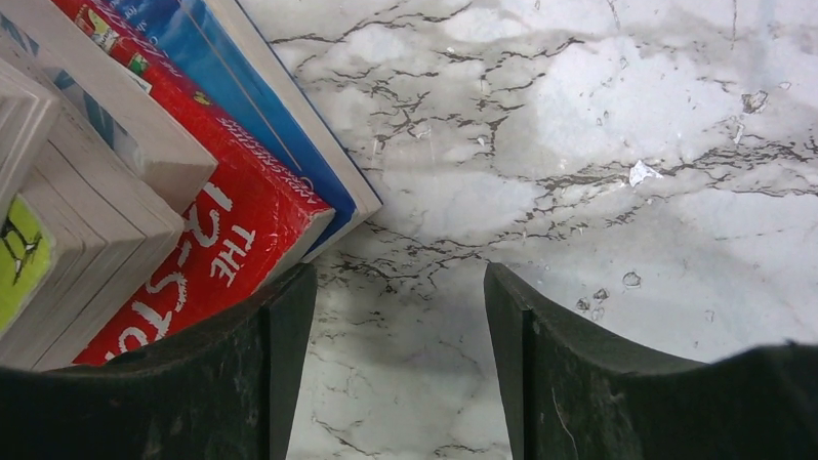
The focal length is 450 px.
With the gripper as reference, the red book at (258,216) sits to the left.
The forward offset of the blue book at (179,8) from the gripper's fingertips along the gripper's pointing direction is 2.3 in.
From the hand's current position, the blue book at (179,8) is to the left.
